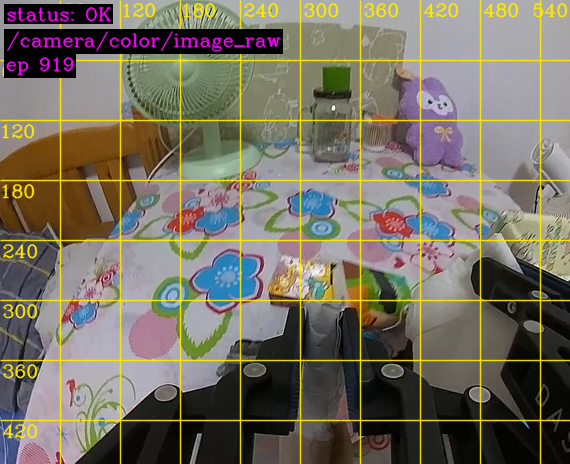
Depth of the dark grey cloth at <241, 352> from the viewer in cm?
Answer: 19.7 cm
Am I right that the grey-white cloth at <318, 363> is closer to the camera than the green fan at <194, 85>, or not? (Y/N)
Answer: Y
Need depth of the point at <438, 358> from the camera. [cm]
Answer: 14.1 cm
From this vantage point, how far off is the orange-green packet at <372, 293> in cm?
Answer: 22.6 cm
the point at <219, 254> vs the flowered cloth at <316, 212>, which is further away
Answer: the flowered cloth at <316, 212>
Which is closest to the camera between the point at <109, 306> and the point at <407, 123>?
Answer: the point at <109, 306>
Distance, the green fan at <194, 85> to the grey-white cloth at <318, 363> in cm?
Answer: 41.1 cm
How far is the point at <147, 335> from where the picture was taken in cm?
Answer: 25.3 cm
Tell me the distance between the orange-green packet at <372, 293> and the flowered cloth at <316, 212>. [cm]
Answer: 19.8 cm
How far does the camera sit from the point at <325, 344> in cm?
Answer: 10.4 cm
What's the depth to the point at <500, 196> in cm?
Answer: 43.0 cm
